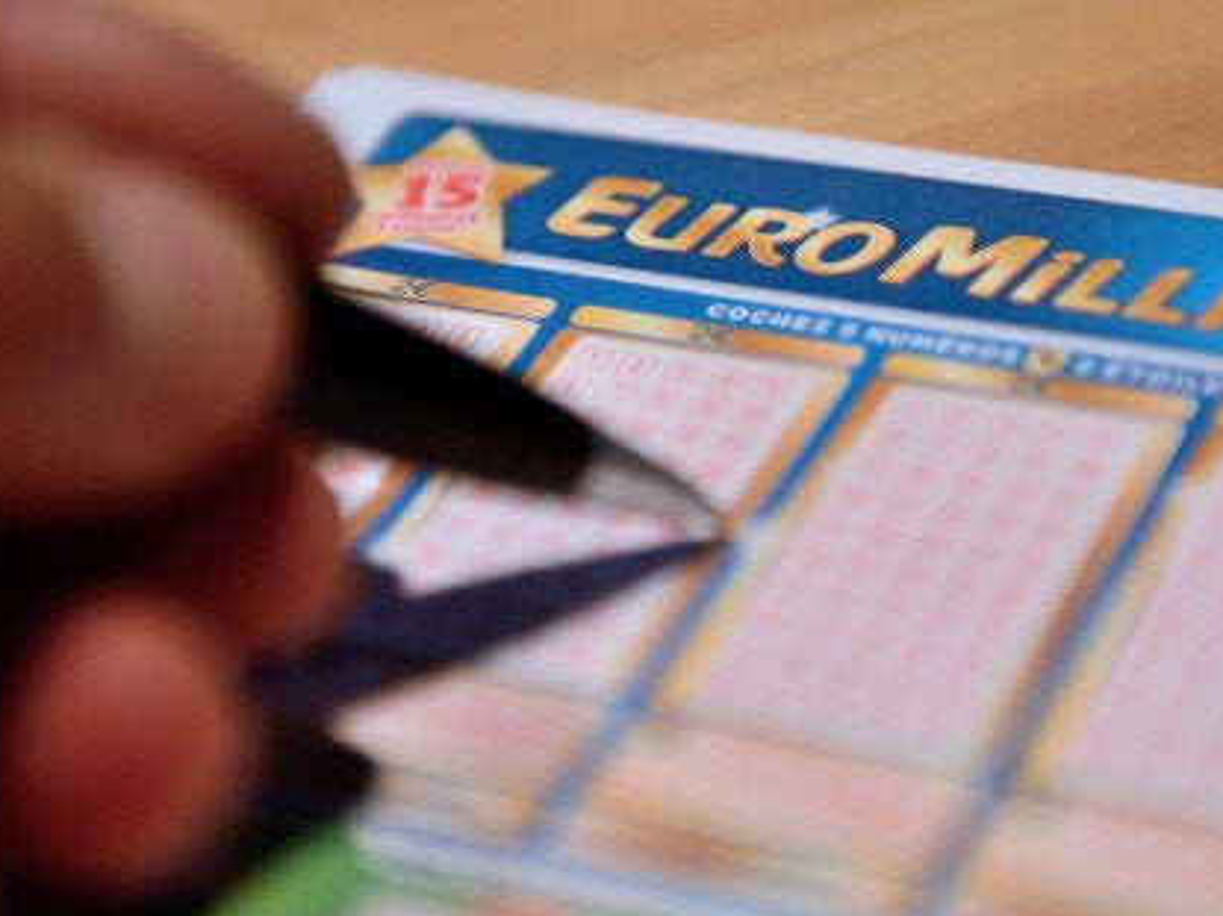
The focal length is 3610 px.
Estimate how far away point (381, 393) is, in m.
0.270
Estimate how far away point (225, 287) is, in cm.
23.5
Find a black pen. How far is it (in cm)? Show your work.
Position in the image: (467, 416)
Opposite edges: (302, 349), (717, 519)
Size in the image = √((717 - 302)² + (519 - 349)²) = 448 px
Real size ≈ 3.4 cm
Distance from the camera = focal length · real size / size in the image = 3610 · 3.4 / 448 = 27.4 cm
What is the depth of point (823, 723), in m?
0.273
